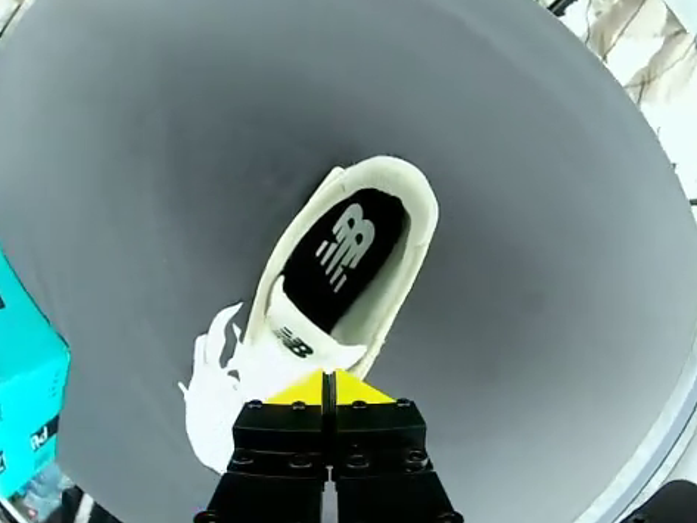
* **further back: the point at (289, 105) or the point at (543, 436):** The point at (543, 436).
* **the point at (404, 102) depth:** 0.242 m.
* **camera depth of the point at (481, 382):** 0.269 m.
